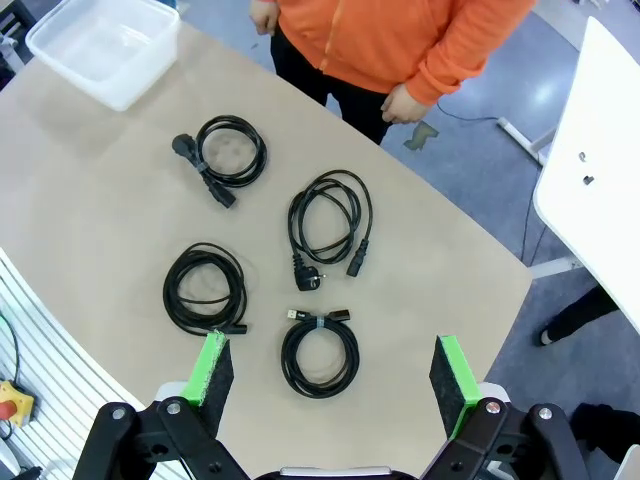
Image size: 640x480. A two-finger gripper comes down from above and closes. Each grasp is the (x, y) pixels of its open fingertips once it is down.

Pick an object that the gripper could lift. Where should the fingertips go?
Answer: [[283, 274], [325, 268]]

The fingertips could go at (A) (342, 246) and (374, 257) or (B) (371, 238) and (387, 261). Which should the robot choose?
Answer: A

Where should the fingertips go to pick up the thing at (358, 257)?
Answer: [[347, 250], [367, 260]]

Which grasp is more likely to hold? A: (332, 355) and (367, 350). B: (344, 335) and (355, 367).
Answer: A

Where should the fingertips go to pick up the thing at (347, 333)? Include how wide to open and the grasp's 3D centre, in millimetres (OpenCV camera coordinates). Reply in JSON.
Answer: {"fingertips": [[273, 356], [303, 354]], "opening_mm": 45, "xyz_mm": [-51, 162, 535]}

